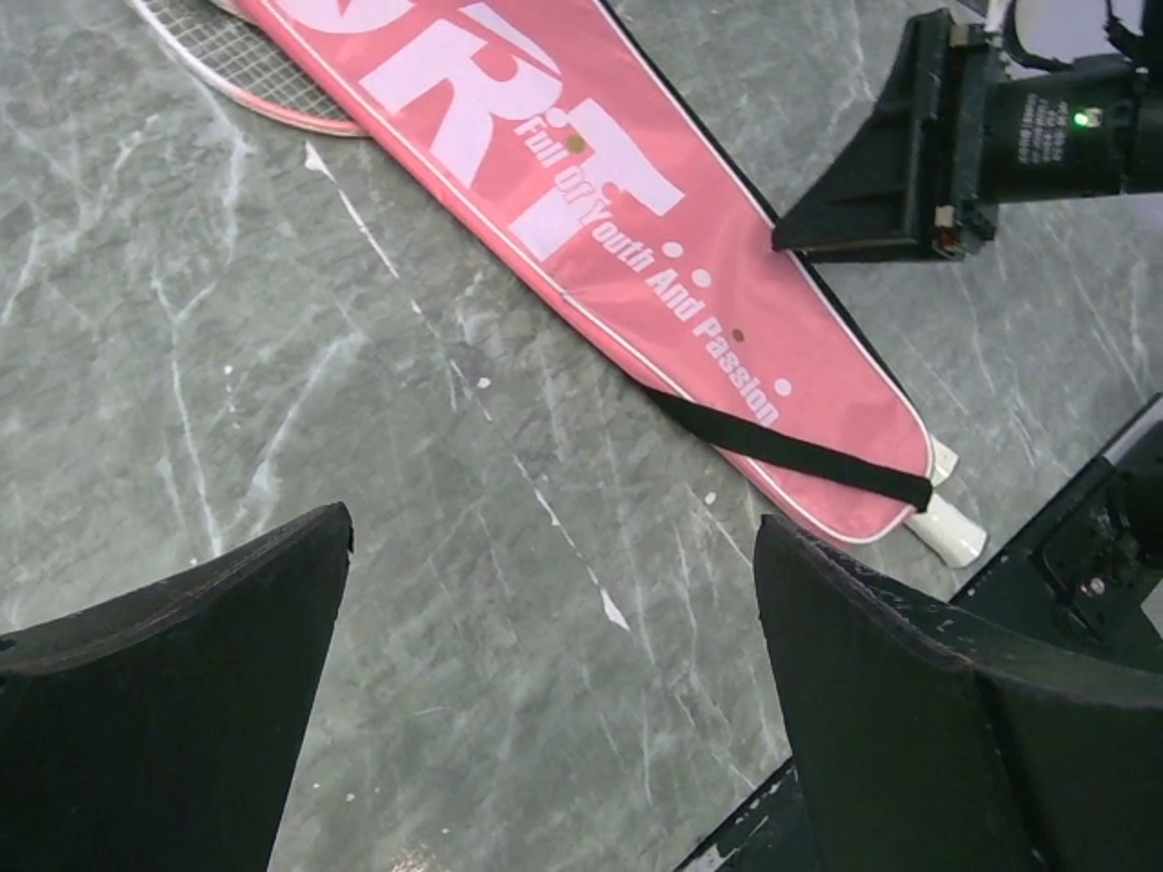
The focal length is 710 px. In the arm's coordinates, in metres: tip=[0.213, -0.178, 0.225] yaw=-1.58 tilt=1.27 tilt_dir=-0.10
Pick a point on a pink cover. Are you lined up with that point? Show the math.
Pink cover: at (522, 108)
Where the gripper would land if it went straight down: (436, 634)
Gap right in the picture ≈ 0.018 m
Gap up in the picture ≈ 0.291 m
Picture right, in the arm's axes = (cos(yaw), sin(yaw)) = (cos(-1.58), sin(-1.58)) = (-0.009, -1.000)
Picture up, in the arm's axes = (-sin(yaw), cos(yaw)) = (1.000, -0.009)
Move = gap right · picture right + gap up · picture up = 0.018 · (-0.009, -1.000) + 0.291 · (1.000, -0.009) = (0.291, -0.021) m
New position = tip + move = (0.213, -0.178) + (0.291, -0.021) = (0.504, -0.199) m
Length of the move = √(0.291² + (-0.021)²) = 0.292 m
Lined up (within 0.02 m)? 0.292 ≥ 0.02, so no
